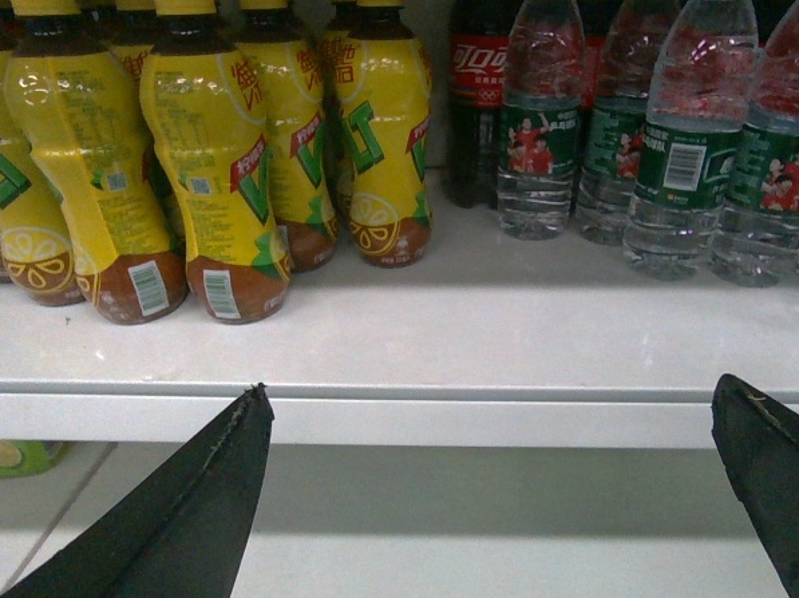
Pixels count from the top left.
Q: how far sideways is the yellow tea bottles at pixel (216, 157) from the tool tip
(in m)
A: Left 0.13 m
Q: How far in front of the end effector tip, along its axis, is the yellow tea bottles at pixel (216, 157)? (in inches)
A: 9 in
